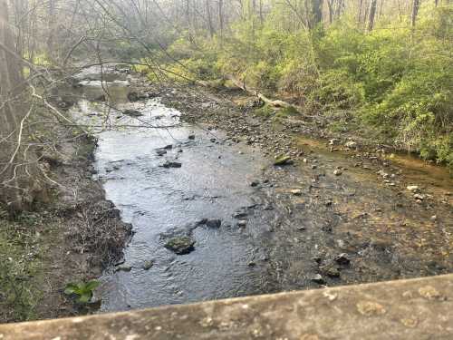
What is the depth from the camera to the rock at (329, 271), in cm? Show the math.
Opposite edges: (319, 271), (339, 271)
Physical span across the view ≈ 29.4 cm
Span in pixels = 339 - 319 = 20 px
Focal length ≈ 390 px
Depth = focal length · physical span / span in pixels = 390 · 29.4 / 20 = 573.3 cm
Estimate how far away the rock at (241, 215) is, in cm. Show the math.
Opposite edges: (232, 215), (247, 212)
Physical span across the view ≈ 29.3 cm
Span in pixels = √((247 - 232)² + (215 - 212)²) = 15 px
Depth = focal length · physical span / span in pixels = 390 · 29.3 / 15 = 761.8 cm
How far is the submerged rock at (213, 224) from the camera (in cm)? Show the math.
Opposite edges: (205, 223), (221, 223)
Physical span across the view ≈ 30.0 cm
Span in pixels = 221 - 205 = 16 px
Depth = focal length · physical span / span in pixels = 390 · 30.0 / 16 = 731.2 cm
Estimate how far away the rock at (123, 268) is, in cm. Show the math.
Opposite edges: (115, 268), (132, 268)
Physical span across the view ≈ 25.1 cm
Span in pixels = 132 - 115 = 17 px
Depth = focal length · physical span / span in pixels = 390 · 25.1 / 17 = 575.8 cm
